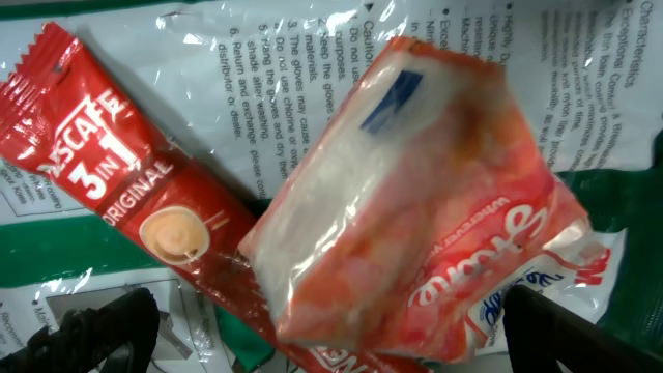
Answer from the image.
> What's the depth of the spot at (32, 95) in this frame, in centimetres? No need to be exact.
8 centimetres
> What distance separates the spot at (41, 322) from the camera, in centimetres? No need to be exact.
11 centimetres
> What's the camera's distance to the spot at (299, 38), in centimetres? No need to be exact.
8 centimetres
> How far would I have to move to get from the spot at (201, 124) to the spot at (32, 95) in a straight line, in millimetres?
37 millimetres
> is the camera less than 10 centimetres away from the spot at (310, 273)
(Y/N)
Y
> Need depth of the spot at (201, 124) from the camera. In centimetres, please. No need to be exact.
9 centimetres
